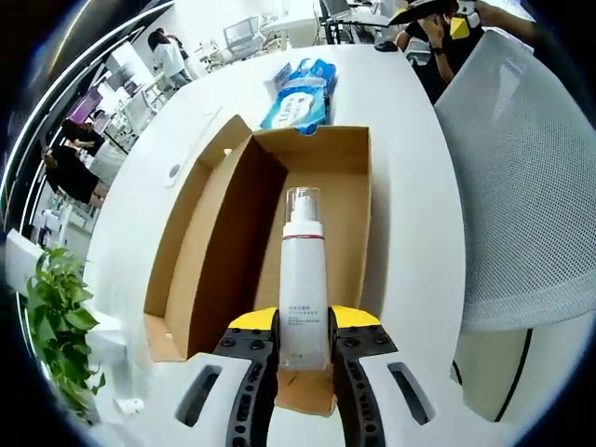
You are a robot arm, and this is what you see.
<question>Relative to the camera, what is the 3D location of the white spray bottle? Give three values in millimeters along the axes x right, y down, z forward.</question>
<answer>(-1, 31, 106)</answer>
